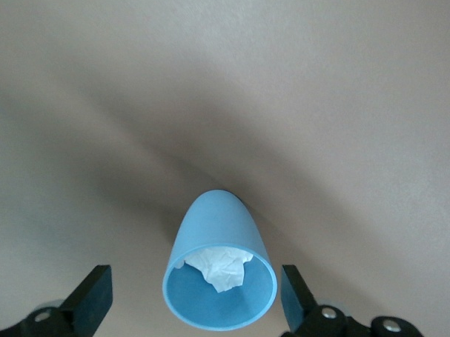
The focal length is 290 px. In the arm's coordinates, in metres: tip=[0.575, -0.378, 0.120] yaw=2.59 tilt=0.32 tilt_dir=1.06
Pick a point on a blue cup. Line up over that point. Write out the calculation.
Blue cup: at (218, 220)
Going straight down, the gripper lands at: (198, 243)
Gap right in the image ≈ 0.014 m
Gap up in the image ≈ -0.004 m
Image right, in the arm's axes = (cos(yaw), sin(yaw)) = (cos(2.59), sin(2.59)) = (-0.852, 0.524)
Image up, in the arm's axes = (-sin(yaw), cos(yaw)) = (-0.524, -0.852)
Move = gap right × image right + gap up × image up = 0.014 × (-0.852, 0.524) + (-0.004) × (-0.524, -0.852) = (-0.010, 0.011) m
New position = tip + move = (0.575, -0.378) + (-0.010, 0.011) = (0.565, -0.367) m
Length of the move = √((-0.010)² + 0.011²) = 0.015 m
Lined up to begin with (within 0.02 m)? 0.015 < 0.02, so yes
